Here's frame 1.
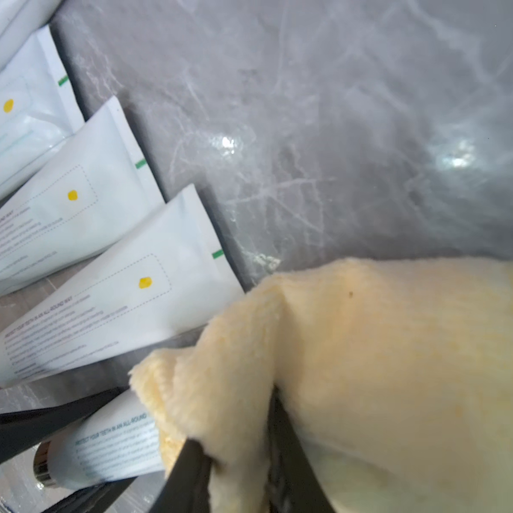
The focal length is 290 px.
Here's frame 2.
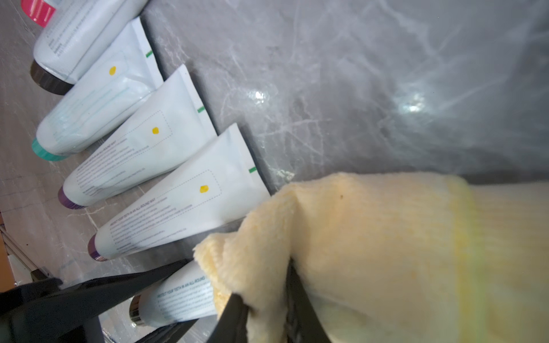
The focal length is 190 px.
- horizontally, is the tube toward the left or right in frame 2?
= left
